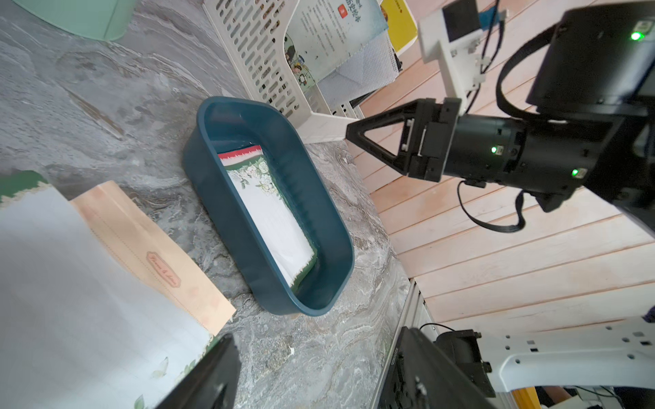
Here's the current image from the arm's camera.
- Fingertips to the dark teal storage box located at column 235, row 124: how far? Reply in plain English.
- The straight-line distance between the gripper tips and the dark teal storage box located at column 235, row 124 is 27.5 centimetres.
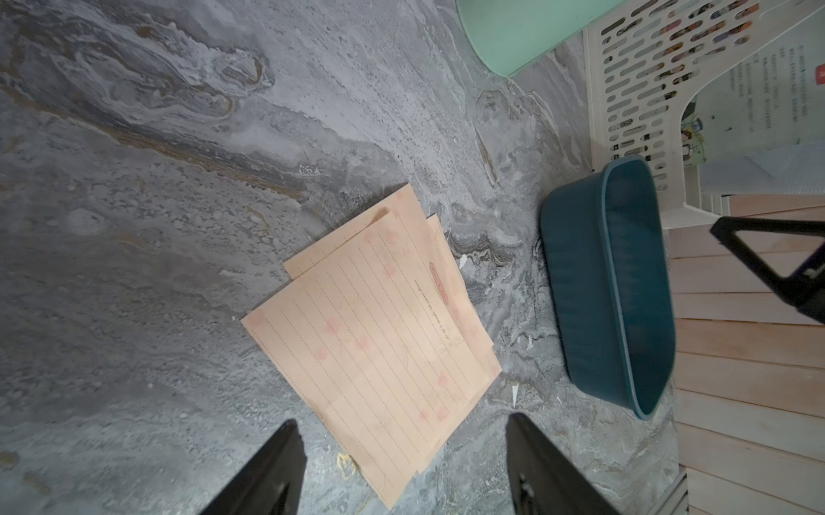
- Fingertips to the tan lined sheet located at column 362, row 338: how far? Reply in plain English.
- The straight-line distance between the gripper tips and the tan lined sheet located at column 362, row 338 is 8.8 centimetres.
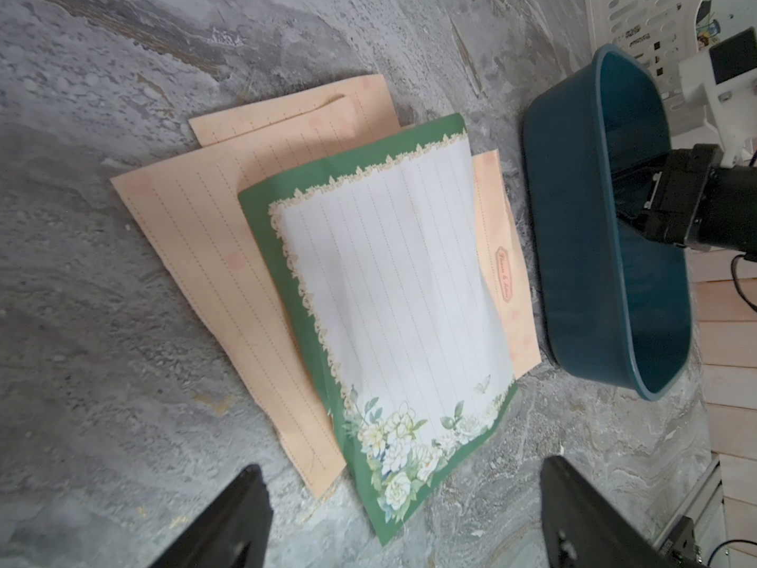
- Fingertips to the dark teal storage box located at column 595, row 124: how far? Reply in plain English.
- The straight-line distance between the gripper tips and the dark teal storage box located at column 595, row 124 is 22.7 centimetres.
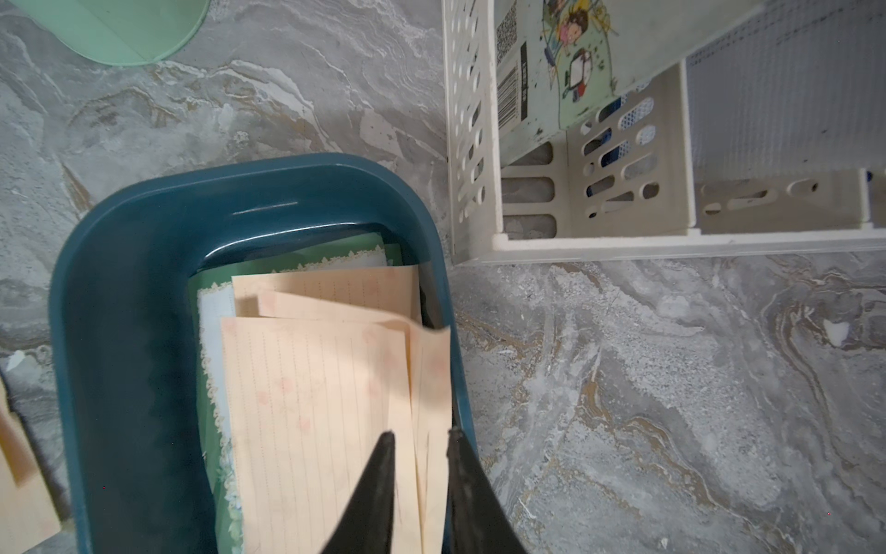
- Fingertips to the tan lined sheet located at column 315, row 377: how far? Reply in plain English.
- The straight-line distance between the gripper tips and the tan lined sheet located at column 315, row 377 is 9.0 centimetres.
